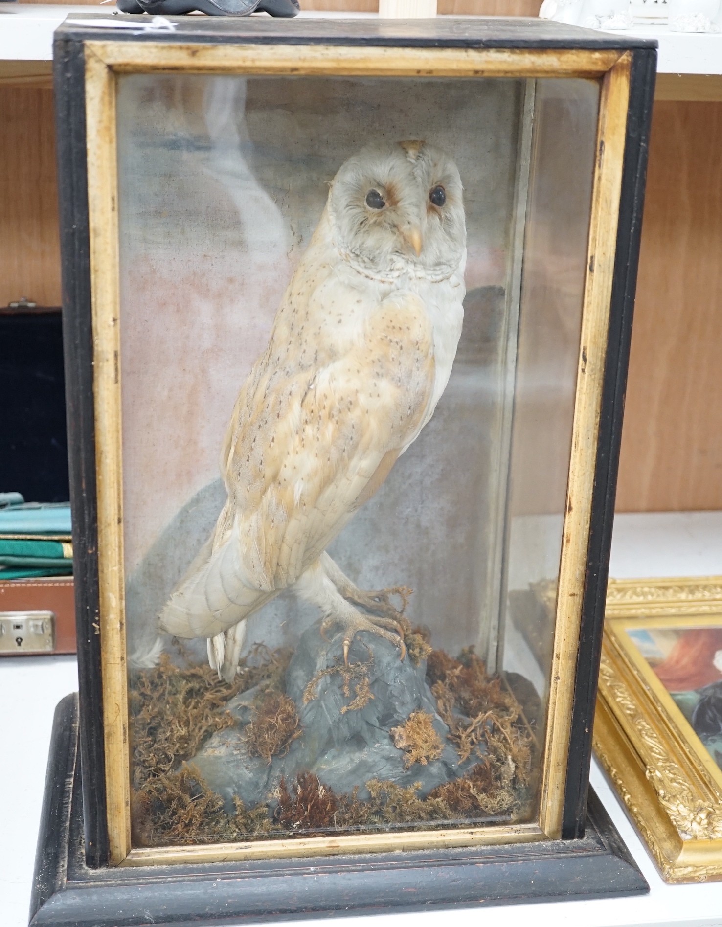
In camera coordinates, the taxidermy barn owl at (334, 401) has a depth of 0.935 metres.
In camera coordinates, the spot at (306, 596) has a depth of 0.988 metres.
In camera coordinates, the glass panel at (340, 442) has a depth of 0.946 metres.
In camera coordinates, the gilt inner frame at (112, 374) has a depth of 0.890 metres.
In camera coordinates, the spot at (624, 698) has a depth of 1.190 metres.
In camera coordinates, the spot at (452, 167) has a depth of 0.918 metres.
